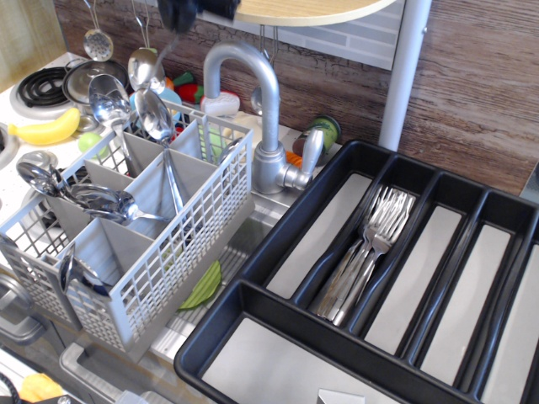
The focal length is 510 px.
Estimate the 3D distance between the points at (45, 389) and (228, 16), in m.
0.347
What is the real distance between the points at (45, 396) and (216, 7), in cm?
35.0
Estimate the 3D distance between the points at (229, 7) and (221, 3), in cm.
1.1
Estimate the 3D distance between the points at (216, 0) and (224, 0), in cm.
0.7
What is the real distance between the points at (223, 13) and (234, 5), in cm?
2.0
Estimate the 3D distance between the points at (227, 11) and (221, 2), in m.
0.009
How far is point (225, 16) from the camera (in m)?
0.471
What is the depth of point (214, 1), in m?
0.464
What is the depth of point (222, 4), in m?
0.466
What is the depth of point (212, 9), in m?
0.467
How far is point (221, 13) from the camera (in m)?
0.469
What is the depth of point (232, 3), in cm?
44.9
